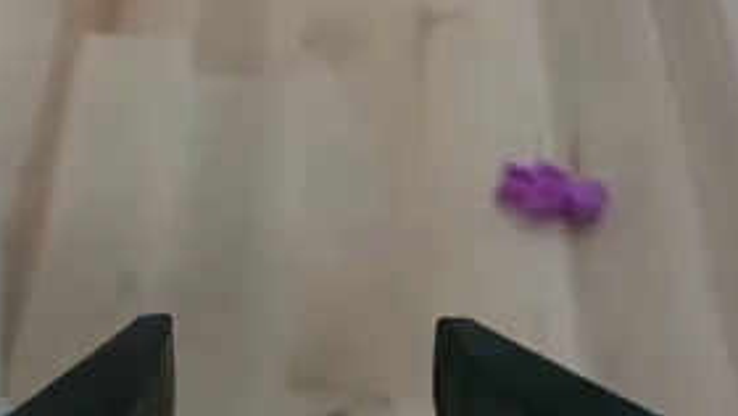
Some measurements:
How far into the scene is the spot at pixel 391,290, counting from the camera in cm?
Answer: about 28.1 centimetres
Say the depth of the spot at pixel 457,43. Report lengths in cm.
Answer: about 33.5 centimetres
From where this photo was taken, how far away is the spot at pixel 707,46 in cm?
Answer: about 34.2 centimetres
